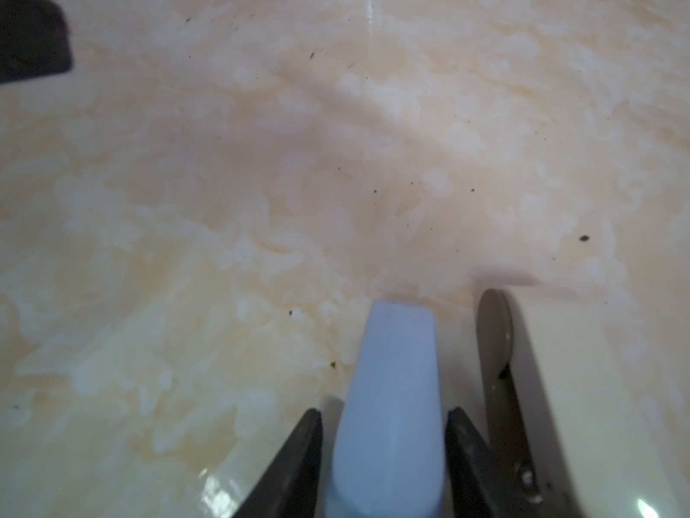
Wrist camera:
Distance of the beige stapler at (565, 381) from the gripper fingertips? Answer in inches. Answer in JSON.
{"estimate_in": 2.2}
